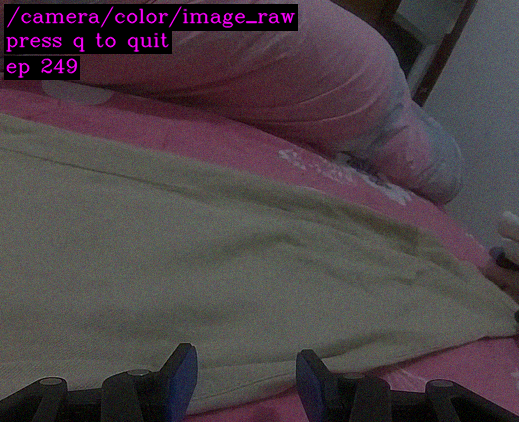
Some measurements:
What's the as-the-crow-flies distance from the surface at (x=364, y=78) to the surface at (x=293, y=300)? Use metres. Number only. 0.536
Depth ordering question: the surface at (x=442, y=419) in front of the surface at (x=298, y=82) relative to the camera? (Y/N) Y
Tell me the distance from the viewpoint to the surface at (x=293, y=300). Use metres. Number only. 0.211
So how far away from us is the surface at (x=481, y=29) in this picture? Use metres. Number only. 1.686
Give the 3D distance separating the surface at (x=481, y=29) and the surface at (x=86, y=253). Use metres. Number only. 2.169
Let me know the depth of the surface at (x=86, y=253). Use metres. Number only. 0.174
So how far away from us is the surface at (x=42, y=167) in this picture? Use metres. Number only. 0.217
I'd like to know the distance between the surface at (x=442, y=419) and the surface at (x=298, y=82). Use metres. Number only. 0.553
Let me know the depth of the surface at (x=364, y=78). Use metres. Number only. 0.643
